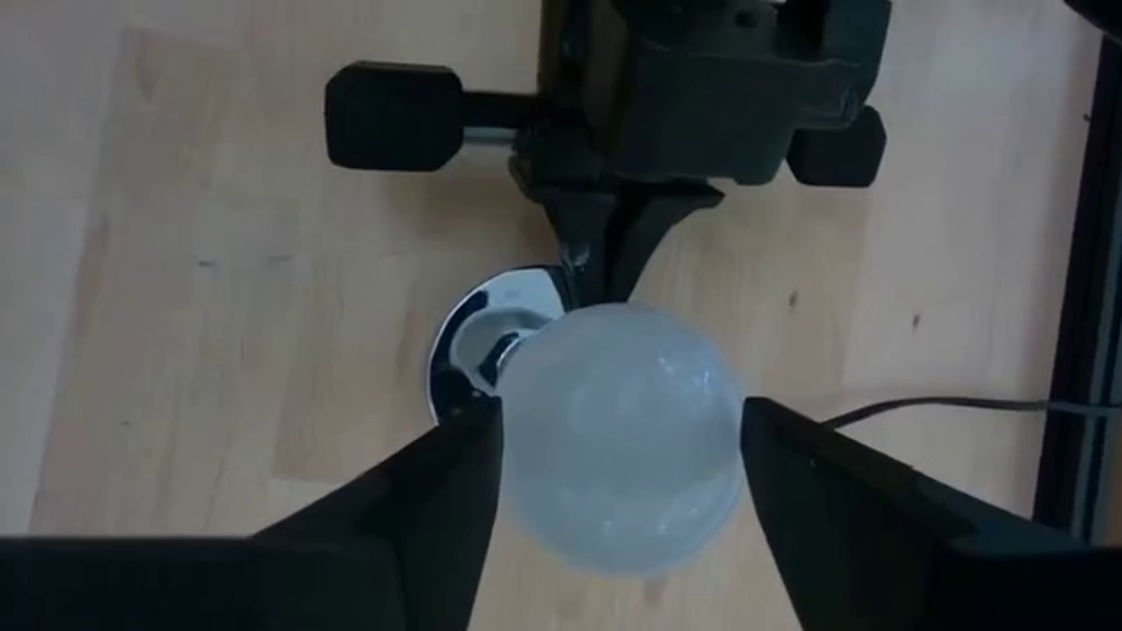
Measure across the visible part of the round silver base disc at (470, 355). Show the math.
Physical size ≈ 7.7 cm
Endpoints: (430, 403), (546, 267)
Size in the image = √((546 − 430)² + (403 − 267)²) = 179 px
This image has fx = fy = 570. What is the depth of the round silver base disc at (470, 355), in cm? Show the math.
Distance from the camera = focal length × physical size ÷ size in the image = 570 × 7.7 ÷ 179 = 24.5 cm
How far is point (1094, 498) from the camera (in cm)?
29.8
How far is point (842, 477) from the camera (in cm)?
7.3
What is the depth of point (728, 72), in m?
0.120
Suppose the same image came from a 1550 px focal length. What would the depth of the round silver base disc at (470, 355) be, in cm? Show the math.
Distance from the camera = focal length × physical size ÷ size in the image = 1550 × 7.7 ÷ 179 = 66.7 cm
